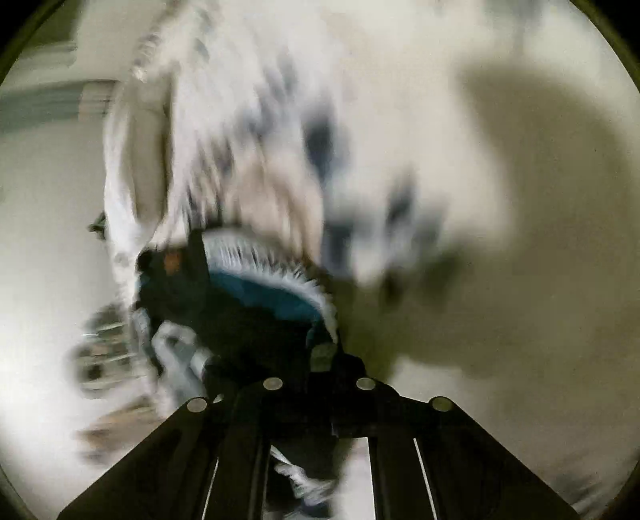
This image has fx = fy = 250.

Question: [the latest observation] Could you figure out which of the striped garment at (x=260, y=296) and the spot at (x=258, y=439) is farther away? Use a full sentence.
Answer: Of the two, the striped garment at (x=260, y=296) and the spot at (x=258, y=439), the farther is the striped garment at (x=260, y=296).

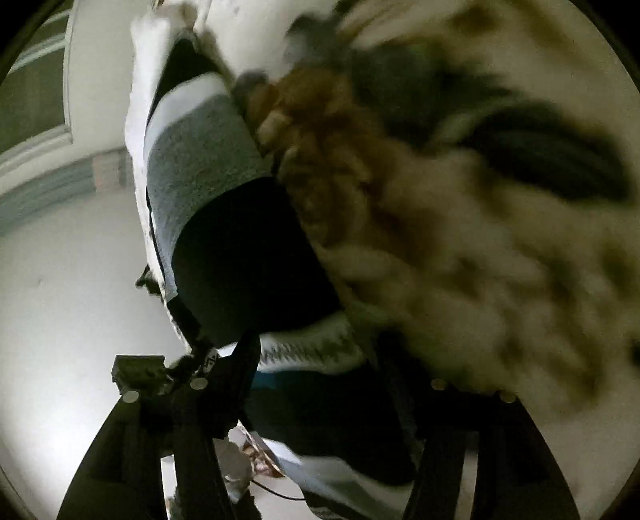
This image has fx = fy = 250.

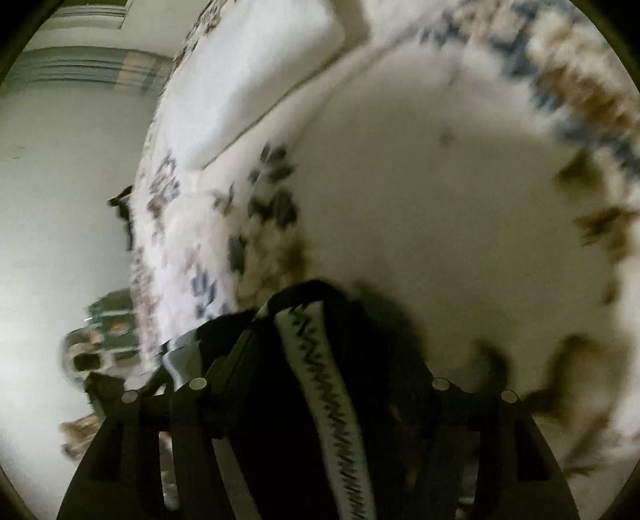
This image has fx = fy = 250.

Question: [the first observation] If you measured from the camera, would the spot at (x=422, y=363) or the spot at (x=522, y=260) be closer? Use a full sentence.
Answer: Of the spot at (x=522, y=260) and the spot at (x=422, y=363), the one nearer the lens is the spot at (x=522, y=260).

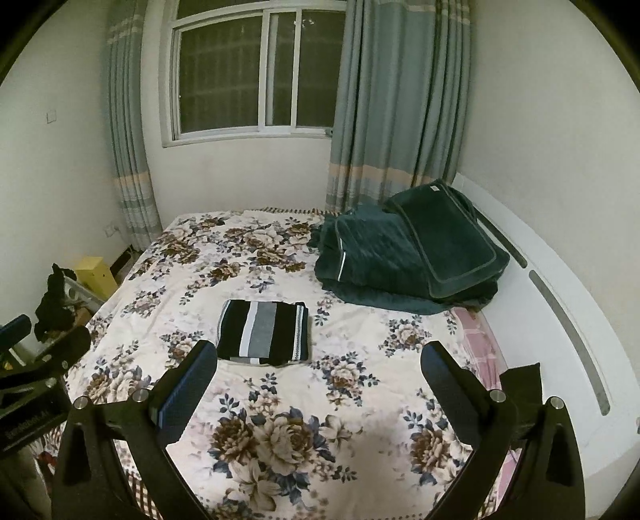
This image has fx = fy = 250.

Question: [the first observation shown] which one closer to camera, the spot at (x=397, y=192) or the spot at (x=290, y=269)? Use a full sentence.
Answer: In the depth comparison of the spot at (x=397, y=192) and the spot at (x=290, y=269), the closer one is the spot at (x=397, y=192).

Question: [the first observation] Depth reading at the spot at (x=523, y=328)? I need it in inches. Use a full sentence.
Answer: In camera coordinates, the spot at (x=523, y=328) has a depth of 2.9 inches.

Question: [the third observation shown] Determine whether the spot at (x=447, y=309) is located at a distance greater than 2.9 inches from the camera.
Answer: yep

